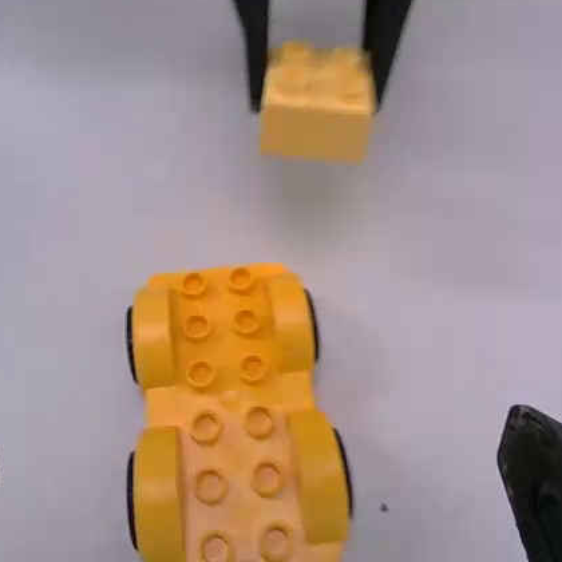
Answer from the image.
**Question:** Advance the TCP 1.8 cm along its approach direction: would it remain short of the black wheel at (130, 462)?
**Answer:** yep

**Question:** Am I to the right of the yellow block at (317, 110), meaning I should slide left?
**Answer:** nope

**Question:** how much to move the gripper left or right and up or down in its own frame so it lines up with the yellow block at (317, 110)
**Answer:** right by 2.0 cm and up by 4.3 cm

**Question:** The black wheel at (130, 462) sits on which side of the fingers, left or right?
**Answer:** left

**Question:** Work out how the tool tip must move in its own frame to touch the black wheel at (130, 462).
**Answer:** left by 3.2 cm, down by 4.7 cm and forward by 3.7 cm

